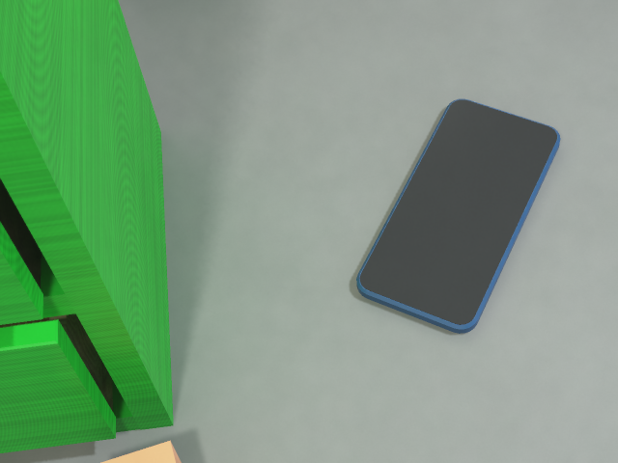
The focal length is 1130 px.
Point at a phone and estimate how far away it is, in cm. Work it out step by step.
Location: (459, 215)
Edge pixels: (404, 187), (516, 238)
Size in pixels = sqrt((516 - 404)**2 + (238 - 187)**2) = 123 px
Physical size ~ 7.2 cm
Depth = focal length * physical size / size in pixels = 1130 * 7.2 / 123 = 66.1 cm
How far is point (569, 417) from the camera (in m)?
0.596
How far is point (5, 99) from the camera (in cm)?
37.5
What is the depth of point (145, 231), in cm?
60.5
